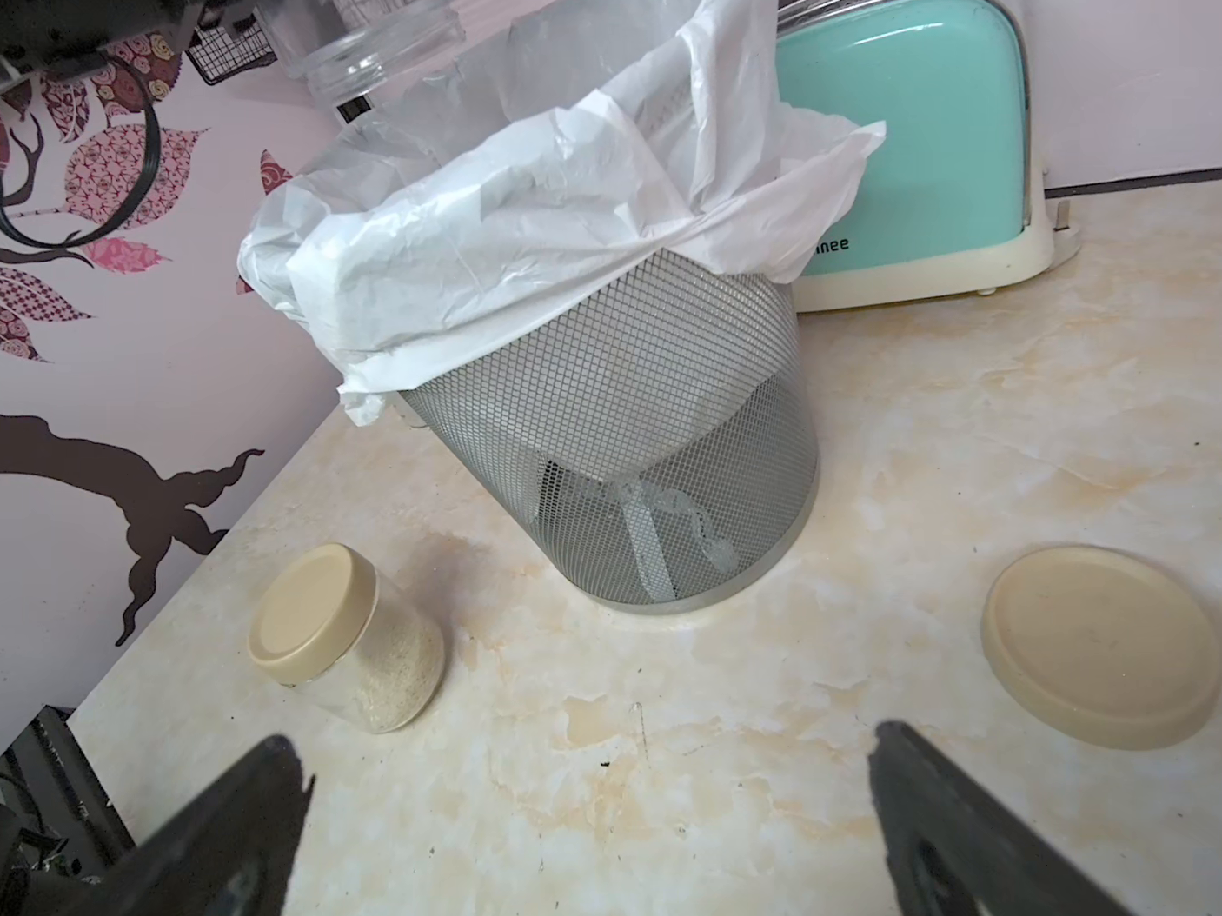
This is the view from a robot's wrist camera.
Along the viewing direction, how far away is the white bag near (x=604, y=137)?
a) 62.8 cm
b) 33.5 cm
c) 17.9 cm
c)

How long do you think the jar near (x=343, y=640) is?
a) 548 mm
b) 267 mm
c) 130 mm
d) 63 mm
c)

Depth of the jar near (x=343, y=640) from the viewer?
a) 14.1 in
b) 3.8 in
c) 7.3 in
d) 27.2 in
a)

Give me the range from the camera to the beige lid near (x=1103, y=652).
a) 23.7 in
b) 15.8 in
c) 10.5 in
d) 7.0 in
c)

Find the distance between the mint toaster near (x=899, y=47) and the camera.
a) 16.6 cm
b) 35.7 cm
b)

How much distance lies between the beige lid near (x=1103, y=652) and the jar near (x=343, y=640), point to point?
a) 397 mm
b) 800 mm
a)

